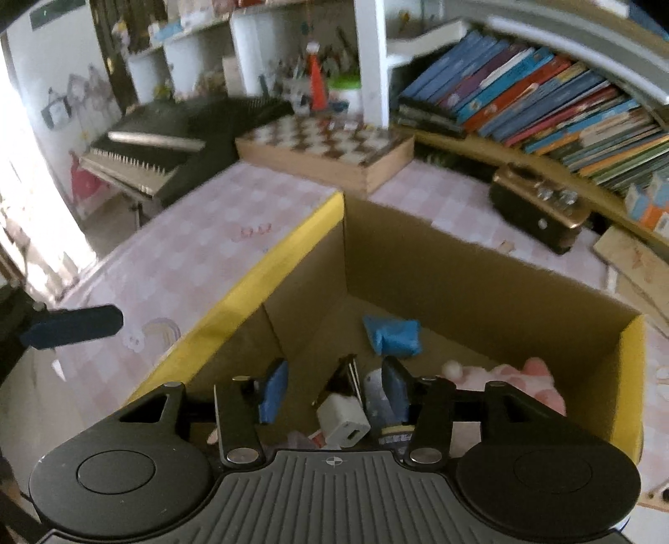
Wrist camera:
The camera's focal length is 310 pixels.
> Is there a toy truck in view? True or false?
False.
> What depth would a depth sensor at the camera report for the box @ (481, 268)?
0.188 metres.
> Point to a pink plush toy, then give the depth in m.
(527, 377), 0.169 metres
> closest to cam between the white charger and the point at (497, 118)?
The white charger.
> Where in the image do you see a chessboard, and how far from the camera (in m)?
(326, 147), 0.436 metres
